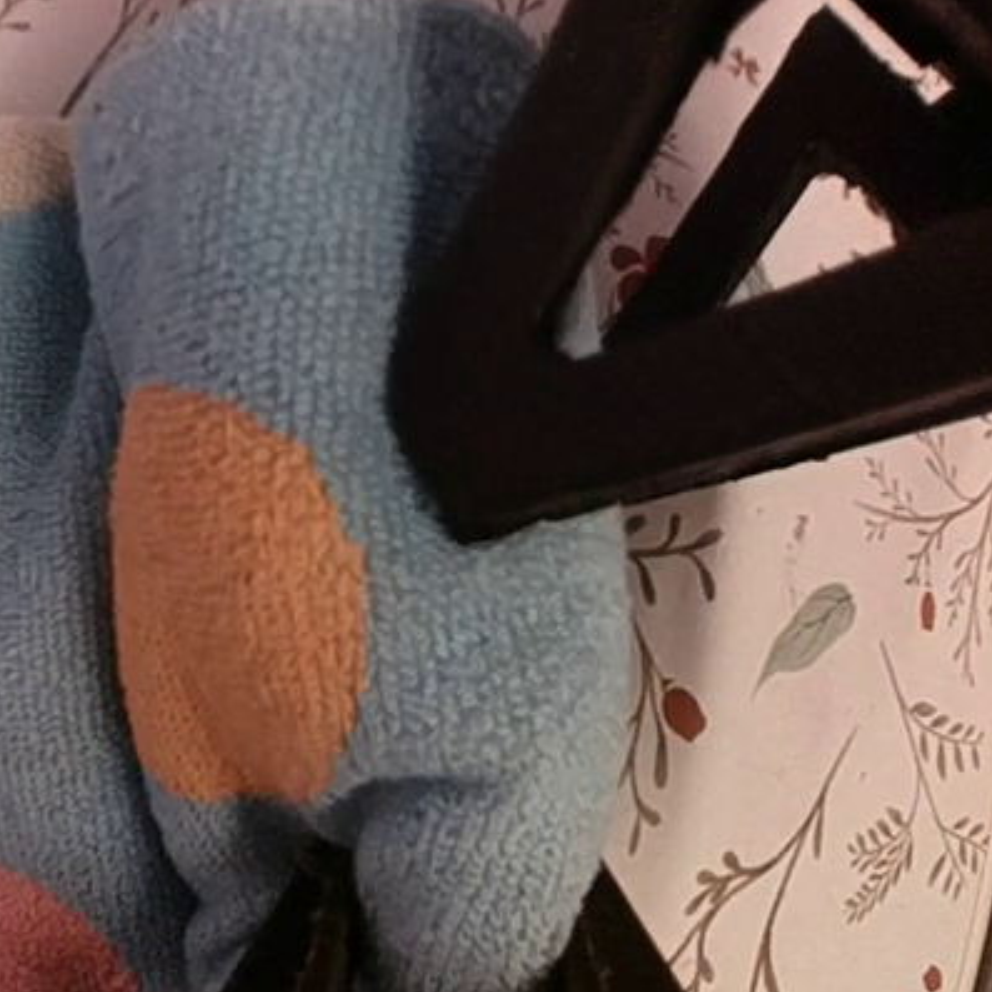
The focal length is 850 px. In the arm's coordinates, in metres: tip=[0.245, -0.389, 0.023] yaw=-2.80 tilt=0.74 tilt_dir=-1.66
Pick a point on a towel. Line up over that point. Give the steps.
Towel: pixel (153, 633)
Going straight down, the gripper lands at: (394, 827)
Error right in the picture: about -0.035 m
Error up in the picture: about 0.029 m
Picture right, in the arm's axes = (cos(yaw), sin(yaw)) = (cos(-2.80), sin(-2.80)) = (-0.942, -0.335)
Picture up, in the arm's axes = (-sin(yaw), cos(yaw)) = (0.335, -0.942)
Move = error right * picture right + error up * picture up = -0.035 * (-0.942, -0.335) + 0.029 * (0.335, -0.942) = (0.043, -0.016) m
Goal = tip + move = (0.245, -0.389) + (0.043, -0.016) = (0.288, -0.405) m
Distance to move = sqrt(0.043^2 + (-0.016)^2) = 0.046 m
Lined up before the move (within 0.02 m)? 0.046 >= 0.02, so no
